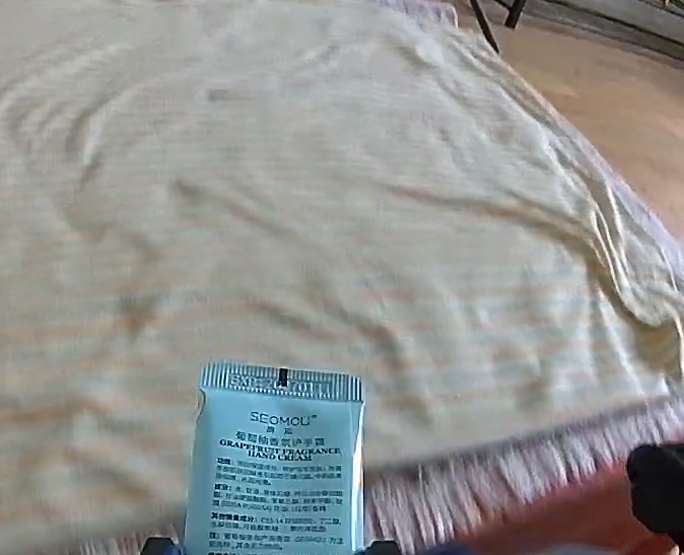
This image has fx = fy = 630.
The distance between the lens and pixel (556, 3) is 220.6 cm.
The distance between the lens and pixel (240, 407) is 13.0 cm.
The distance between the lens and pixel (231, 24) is 45.7 cm.
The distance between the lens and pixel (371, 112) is 40.8 cm.
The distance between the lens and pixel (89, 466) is 18.4 cm.
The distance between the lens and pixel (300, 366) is 24.1 cm.
